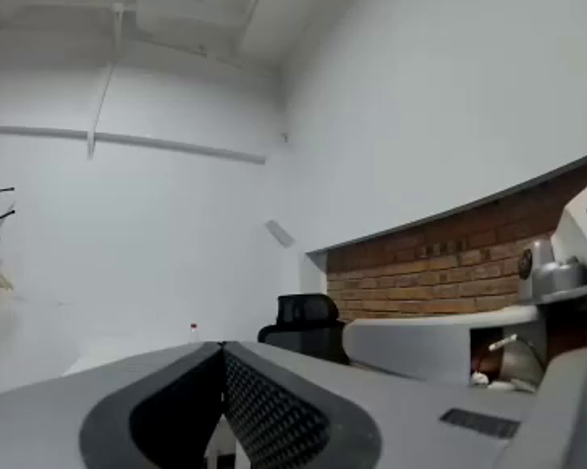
distance from camera to the spot at [317, 149] (m) = 1.6
Euclidean distance the spot at [168, 296] to the spot at [178, 12] (m) = 2.2
camera depth of the spot at [314, 71] (m) = 1.7
the spot at [211, 249] distance to camera (m) = 1.5
proximity winner the spot at [49, 245] vs the spot at [232, 96] = spot at [49, 245]
depth to the spot at [168, 296] (m) = 1.3
the spot at [178, 12] depth from viewpoint (m) = 1.3
real distance the spot at [49, 245] to the spot at [317, 149] (m) = 1.9
